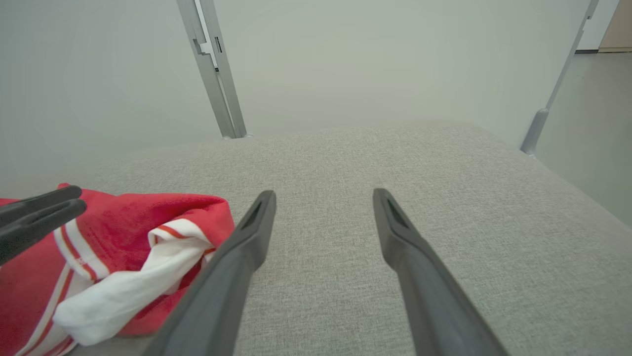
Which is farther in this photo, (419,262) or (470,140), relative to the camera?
(470,140)

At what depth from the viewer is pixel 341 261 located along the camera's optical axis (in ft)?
0.680

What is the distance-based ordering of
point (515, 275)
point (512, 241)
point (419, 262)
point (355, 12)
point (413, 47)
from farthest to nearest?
1. point (413, 47)
2. point (355, 12)
3. point (512, 241)
4. point (515, 275)
5. point (419, 262)

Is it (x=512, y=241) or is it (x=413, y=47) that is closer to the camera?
(x=512, y=241)

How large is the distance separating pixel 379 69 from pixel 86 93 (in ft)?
2.590

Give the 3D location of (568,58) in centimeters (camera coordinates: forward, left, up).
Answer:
(65.1, -70.5, 33.3)

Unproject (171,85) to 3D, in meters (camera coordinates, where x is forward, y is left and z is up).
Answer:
(0.638, 0.387, 0.243)

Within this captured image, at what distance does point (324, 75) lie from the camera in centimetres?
65.2

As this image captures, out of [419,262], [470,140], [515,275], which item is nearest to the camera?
[419,262]

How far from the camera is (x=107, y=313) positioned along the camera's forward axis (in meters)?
0.139

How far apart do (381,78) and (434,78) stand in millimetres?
150

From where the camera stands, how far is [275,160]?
13.72 inches

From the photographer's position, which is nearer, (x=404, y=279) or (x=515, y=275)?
(x=404, y=279)

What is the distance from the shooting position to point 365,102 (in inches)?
27.68

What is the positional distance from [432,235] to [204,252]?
193 mm

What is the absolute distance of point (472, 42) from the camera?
24.78 inches

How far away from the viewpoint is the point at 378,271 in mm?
198

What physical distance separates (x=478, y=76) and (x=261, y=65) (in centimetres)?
60.3

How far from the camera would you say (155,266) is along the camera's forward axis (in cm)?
15.4

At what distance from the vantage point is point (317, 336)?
0.166 meters

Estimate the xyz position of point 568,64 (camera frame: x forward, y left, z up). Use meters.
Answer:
(0.656, -0.710, 0.319)

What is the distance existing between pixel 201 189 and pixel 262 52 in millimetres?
455

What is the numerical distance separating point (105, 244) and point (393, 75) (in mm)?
696
